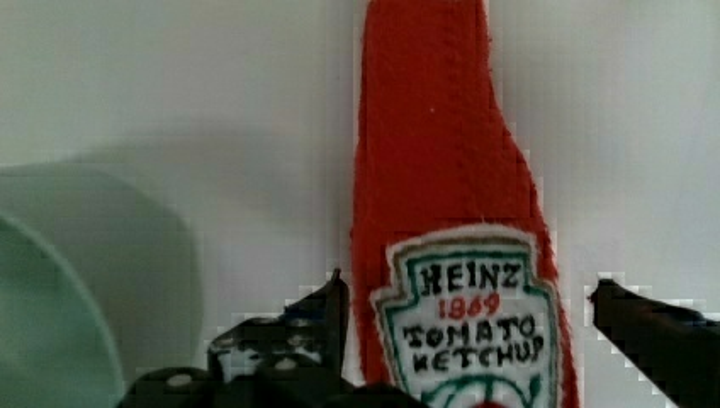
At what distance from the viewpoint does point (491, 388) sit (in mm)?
148

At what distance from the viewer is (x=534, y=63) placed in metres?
0.205

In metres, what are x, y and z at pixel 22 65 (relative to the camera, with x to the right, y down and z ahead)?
(-0.128, -0.049, 0.194)

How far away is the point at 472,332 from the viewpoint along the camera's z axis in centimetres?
14.9

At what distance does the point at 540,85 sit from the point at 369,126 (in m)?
0.080

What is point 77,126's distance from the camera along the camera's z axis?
0.197m

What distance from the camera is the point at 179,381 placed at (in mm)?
95

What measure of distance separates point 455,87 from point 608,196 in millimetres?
83

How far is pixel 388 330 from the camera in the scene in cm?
15.2

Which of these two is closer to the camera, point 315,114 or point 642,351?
point 642,351

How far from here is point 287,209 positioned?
0.672ft

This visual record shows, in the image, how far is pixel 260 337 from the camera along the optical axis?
0.382 ft

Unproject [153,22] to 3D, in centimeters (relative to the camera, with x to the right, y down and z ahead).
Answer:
(-8.1, -6.7, 20.0)

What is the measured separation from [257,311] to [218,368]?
0.343 feet

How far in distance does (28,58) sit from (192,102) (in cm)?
6.2

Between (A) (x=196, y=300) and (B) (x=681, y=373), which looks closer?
(B) (x=681, y=373)

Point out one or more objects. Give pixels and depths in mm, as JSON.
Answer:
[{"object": "ketchup", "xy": [440, 160], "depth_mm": 160}]
